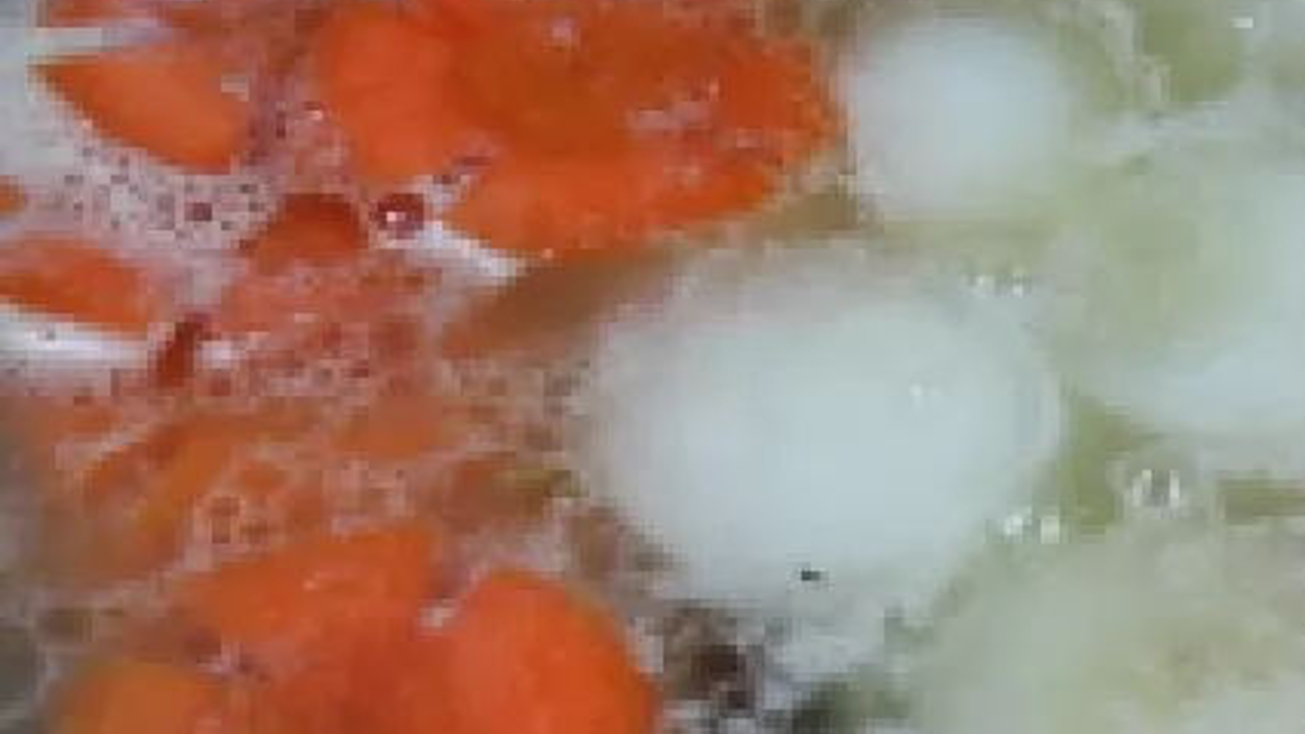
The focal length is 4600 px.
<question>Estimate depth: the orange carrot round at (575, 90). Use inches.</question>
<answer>12.8 inches</answer>
